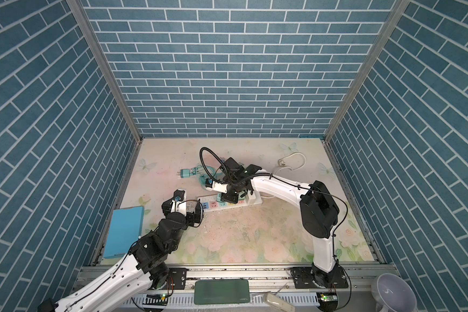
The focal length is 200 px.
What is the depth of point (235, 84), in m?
1.002
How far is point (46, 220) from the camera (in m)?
0.619
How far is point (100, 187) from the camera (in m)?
0.890
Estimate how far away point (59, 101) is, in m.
0.670
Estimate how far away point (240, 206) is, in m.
0.922
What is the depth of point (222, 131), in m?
1.244
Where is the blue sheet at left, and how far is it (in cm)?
(125, 227), 85.0 cm
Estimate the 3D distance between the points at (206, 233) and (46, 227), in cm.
55.1
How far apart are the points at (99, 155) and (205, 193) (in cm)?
51.3
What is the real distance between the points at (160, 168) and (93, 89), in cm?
47.7
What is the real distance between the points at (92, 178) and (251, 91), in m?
0.847
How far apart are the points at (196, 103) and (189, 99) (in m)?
0.046
